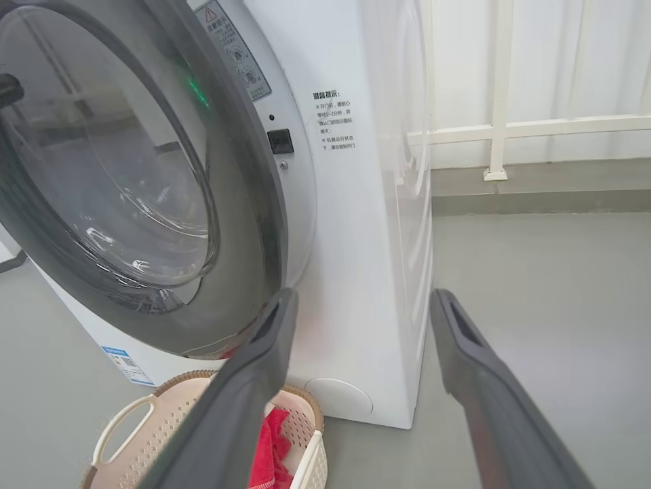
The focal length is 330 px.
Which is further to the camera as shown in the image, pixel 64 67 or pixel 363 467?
pixel 363 467

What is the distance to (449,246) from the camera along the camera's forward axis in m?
1.01

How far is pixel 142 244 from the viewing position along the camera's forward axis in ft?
1.64

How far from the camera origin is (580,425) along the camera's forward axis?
474 millimetres

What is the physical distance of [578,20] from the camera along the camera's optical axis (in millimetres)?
983

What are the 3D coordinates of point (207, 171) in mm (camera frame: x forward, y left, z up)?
(308, 104, 64)

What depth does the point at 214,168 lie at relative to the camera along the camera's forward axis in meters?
0.30

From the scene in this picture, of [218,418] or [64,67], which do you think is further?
[64,67]

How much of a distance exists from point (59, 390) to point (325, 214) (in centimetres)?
91.3

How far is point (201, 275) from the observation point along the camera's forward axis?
408 mm

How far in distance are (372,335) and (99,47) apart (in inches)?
16.34

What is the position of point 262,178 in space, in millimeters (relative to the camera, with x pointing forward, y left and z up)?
(290, 53, 55)

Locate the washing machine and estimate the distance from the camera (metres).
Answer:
[367, 224], 0.338 metres

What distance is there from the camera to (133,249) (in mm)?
499

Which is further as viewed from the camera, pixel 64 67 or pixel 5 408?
pixel 5 408

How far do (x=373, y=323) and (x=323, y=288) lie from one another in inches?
3.07

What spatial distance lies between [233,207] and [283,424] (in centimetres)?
37.9

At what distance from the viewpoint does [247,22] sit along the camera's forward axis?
11.61 inches
